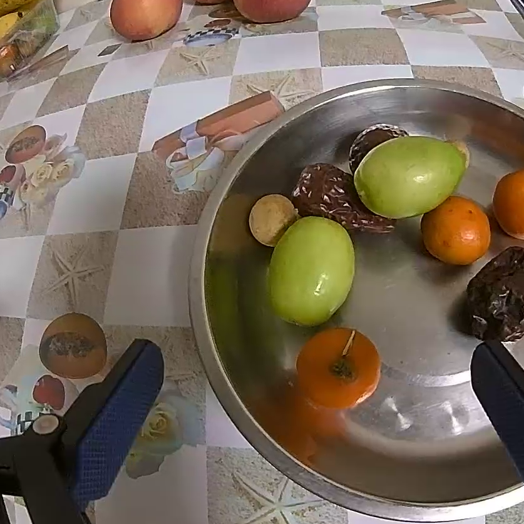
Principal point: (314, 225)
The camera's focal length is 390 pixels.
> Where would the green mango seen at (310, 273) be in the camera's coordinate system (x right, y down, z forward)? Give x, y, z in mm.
[-1, 16, 165]
